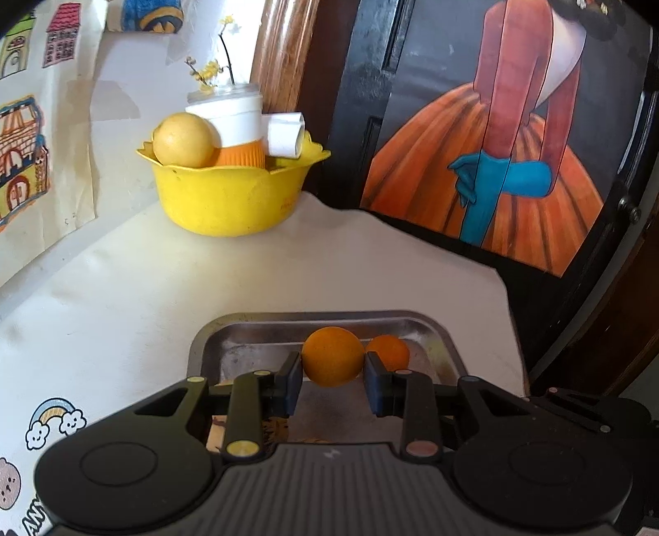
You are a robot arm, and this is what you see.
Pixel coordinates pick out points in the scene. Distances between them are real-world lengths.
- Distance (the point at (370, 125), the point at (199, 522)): 64.4 centimeters.
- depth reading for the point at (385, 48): 45.1 centimeters.
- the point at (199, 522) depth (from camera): 3.6 centimeters.
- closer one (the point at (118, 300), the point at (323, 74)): The point at (118, 300).
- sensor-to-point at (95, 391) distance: 15.6 centimeters.
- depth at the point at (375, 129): 56.2 centimeters.
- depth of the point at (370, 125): 55.8 centimeters.
